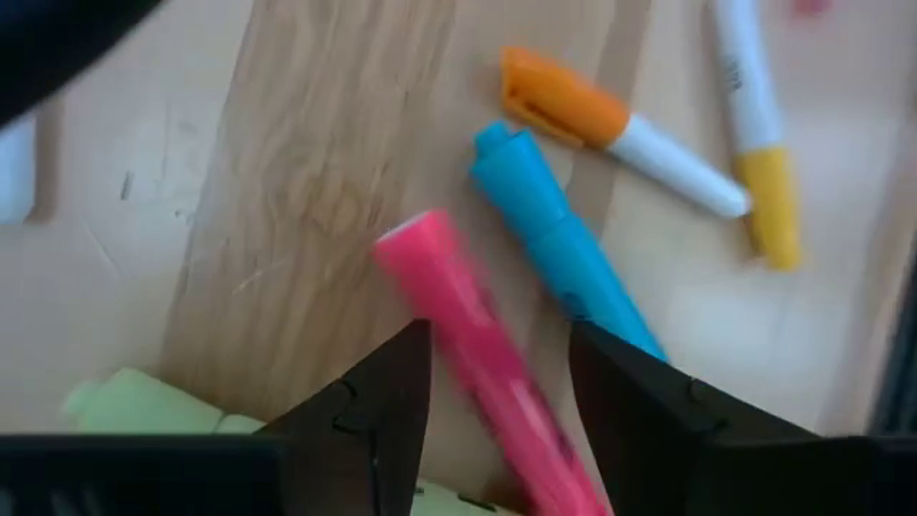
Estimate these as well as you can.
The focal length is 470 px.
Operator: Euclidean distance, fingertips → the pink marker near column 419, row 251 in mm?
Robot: 30 millimeters
